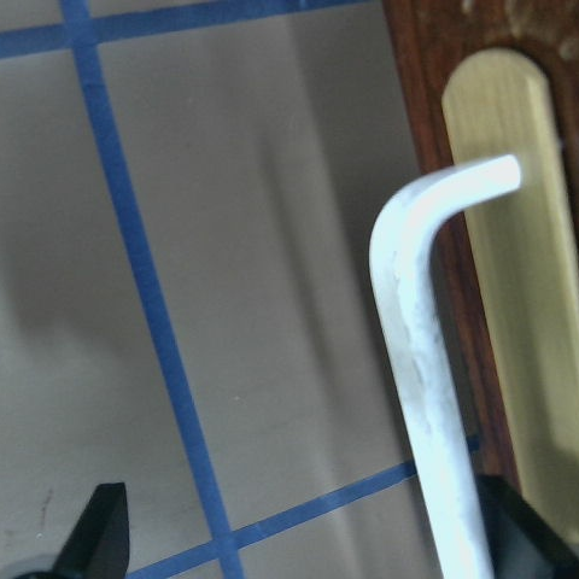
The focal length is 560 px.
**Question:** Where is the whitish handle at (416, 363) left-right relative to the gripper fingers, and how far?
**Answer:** Right 0.027 m.

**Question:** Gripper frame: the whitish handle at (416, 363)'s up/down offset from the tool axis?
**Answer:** Up 0.043 m.

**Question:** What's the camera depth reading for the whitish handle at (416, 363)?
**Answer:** 0.133 m.

